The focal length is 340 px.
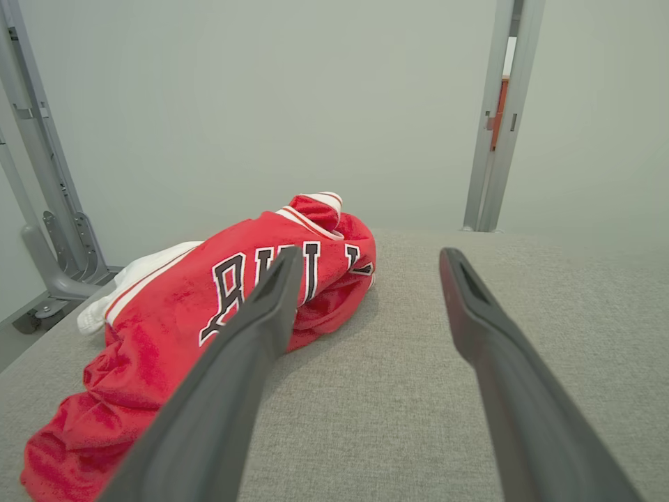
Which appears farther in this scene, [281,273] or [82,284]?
[82,284]

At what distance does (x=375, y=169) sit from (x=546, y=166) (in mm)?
370

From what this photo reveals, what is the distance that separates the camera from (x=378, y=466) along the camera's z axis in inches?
8.15

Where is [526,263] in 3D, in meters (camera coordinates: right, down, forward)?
(0.228, 0.015, 0.386)

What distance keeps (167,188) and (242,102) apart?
0.300 m

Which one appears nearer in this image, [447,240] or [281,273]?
[281,273]

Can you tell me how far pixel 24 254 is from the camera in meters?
0.840

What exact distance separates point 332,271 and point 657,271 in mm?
398

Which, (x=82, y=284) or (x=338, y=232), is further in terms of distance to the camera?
(x=82, y=284)

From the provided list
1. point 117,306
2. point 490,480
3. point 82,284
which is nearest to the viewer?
point 490,480

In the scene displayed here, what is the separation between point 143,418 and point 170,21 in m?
0.771

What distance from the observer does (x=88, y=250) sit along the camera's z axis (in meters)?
0.997

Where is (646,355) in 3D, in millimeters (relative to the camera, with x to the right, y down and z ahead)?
(256, 87, 255)

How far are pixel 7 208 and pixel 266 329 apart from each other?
1019 mm

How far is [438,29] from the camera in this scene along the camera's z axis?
2.020 feet

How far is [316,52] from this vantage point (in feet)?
2.196

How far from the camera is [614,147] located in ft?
2.126

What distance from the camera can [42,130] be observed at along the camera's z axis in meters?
0.836

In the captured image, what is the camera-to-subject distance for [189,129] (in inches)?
30.92

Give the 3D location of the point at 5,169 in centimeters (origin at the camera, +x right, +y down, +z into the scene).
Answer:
(-73.3, -18.3, 77.4)

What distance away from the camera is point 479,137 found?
0.693 meters

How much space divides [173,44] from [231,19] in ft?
0.450

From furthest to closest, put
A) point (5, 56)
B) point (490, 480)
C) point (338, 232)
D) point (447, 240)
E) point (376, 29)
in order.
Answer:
1. point (5, 56)
2. point (376, 29)
3. point (447, 240)
4. point (338, 232)
5. point (490, 480)
